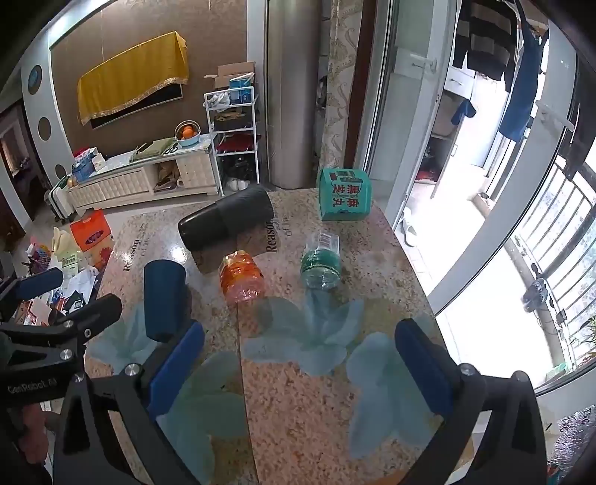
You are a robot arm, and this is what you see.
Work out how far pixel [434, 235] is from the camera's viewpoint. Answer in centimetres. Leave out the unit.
154.3

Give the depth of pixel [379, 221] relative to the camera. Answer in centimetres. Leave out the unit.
48.2

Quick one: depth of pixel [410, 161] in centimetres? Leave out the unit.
86.5

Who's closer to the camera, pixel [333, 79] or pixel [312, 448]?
pixel [312, 448]

